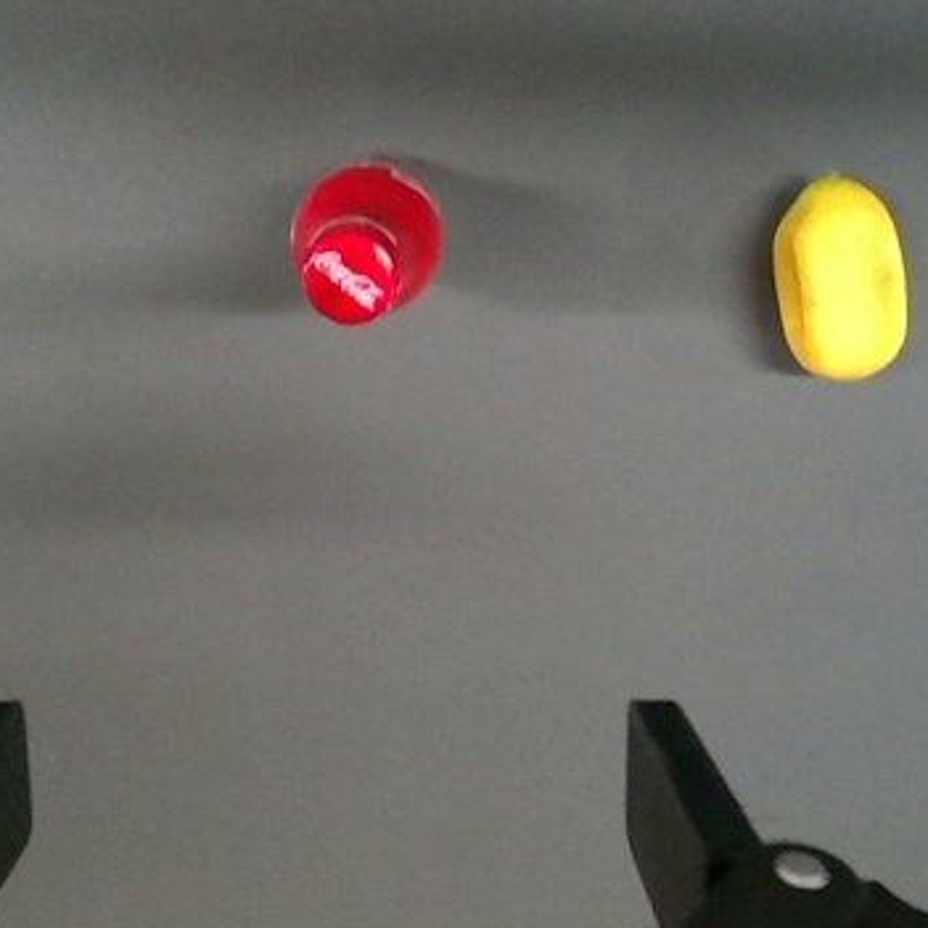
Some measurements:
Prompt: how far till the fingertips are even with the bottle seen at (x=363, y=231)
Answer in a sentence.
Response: Projected onto the approach axis, the distance from the fingertips to the bottle seen at (x=363, y=231) comes to 13.4 cm.

